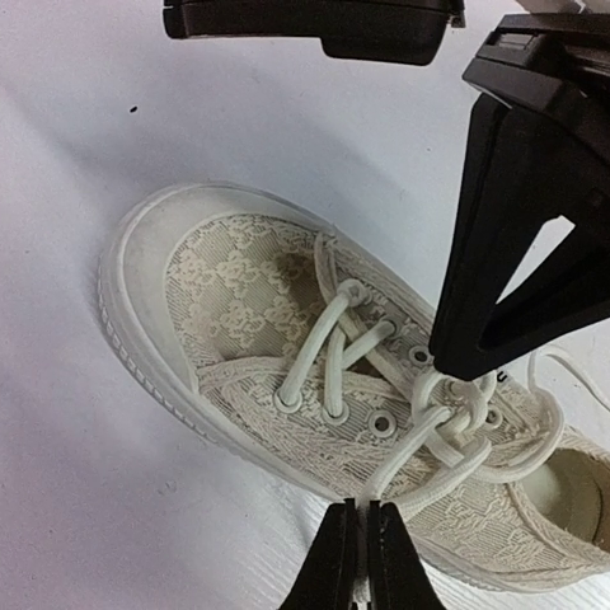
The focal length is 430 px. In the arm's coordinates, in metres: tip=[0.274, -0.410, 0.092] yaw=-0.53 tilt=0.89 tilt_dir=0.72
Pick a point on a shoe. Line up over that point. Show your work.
Shoe: pixel (280, 342)
Going straight down, the gripper lands at: (293, 492)
Offset right in the image ≈ -0.013 m
Offset up in the image ≈ 0.056 m
Image right, in the arm's axes = (cos(yaw), sin(yaw)) = (cos(-0.53), sin(-0.53)) = (0.863, -0.506)
Image up, in the arm's axes = (-sin(yaw), cos(yaw)) = (0.506, 0.863)
Move = offset right × image right + offset up × image up = -0.013 × (0.863, -0.506) + 0.056 × (0.506, 0.863) = (0.017, 0.055) m
New position = tip + move = (0.274, -0.410) + (0.017, 0.055) = (0.291, -0.355) m
Length of the move = √(0.017² + 0.055²) = 0.058 m
Lined up to begin with (within 0.02 m)? 0.058 ≥ 0.02, so no
